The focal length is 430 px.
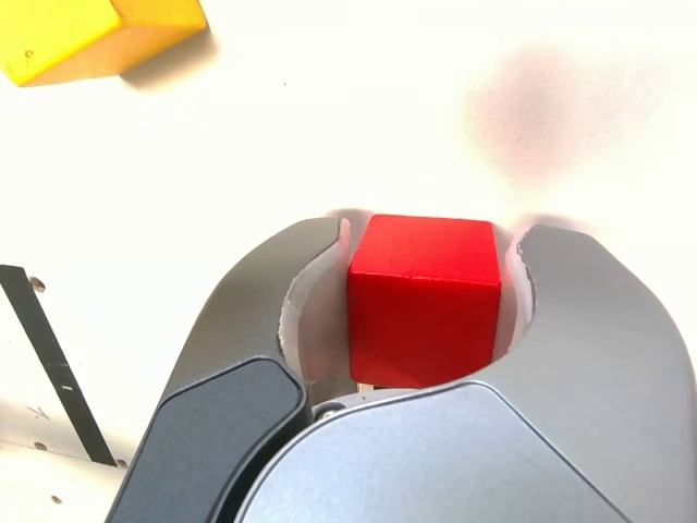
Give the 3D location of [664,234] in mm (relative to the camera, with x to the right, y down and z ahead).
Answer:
(98, -8, 129)

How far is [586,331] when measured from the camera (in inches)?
2.78

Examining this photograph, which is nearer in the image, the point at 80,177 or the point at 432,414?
the point at 432,414

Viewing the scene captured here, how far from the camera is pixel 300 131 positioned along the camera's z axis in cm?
14.0

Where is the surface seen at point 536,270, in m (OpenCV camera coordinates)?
(0.039, 0.002, 0.087)

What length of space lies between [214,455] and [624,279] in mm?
81

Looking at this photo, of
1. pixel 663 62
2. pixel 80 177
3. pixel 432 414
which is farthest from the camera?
pixel 80 177

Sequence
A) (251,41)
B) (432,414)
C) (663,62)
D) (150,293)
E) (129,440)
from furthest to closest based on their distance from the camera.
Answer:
(129,440) → (150,293) → (251,41) → (663,62) → (432,414)

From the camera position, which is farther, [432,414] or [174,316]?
[174,316]

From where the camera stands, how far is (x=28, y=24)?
102 mm

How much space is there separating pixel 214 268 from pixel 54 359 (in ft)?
0.434

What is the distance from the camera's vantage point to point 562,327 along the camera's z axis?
0.072 metres

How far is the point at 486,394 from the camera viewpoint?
6.1 centimetres

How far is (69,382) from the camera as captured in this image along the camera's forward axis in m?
0.243

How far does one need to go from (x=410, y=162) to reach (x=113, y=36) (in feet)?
0.287

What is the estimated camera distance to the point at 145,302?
0.196m

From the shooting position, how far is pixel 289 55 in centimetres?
12.9

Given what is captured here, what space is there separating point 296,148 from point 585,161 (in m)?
0.090

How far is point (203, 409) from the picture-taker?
6.8 cm

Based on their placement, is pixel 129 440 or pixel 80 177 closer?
pixel 80 177

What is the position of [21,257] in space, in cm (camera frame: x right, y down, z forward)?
(-15.5, -0.2, 20.2)

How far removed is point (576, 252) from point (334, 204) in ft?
0.267

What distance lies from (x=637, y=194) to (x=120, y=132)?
17.5 centimetres
